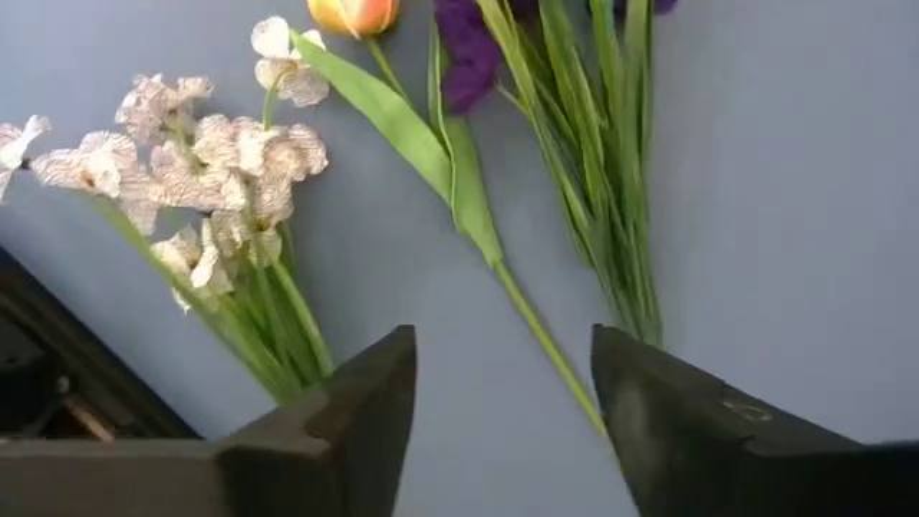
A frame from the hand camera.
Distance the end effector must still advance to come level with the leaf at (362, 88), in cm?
9.7
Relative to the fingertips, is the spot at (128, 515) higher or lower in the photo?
lower
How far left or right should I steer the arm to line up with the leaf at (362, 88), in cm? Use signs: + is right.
-5.0
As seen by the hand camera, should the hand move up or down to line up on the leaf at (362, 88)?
up
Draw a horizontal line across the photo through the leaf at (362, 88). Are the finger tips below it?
yes
